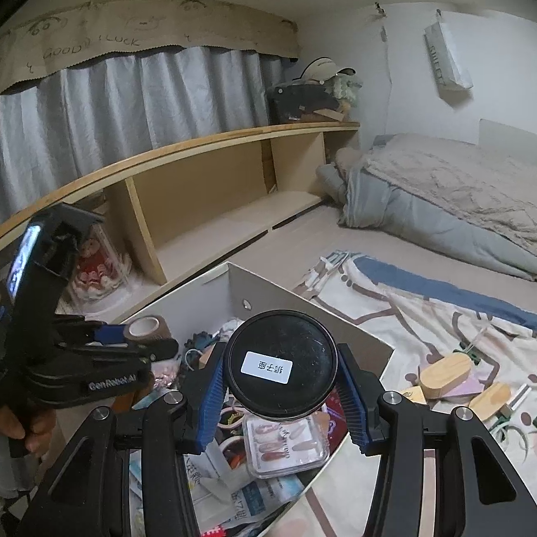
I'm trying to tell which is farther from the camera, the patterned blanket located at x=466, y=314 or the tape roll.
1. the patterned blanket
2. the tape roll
1
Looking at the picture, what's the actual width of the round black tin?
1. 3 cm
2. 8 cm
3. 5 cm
3
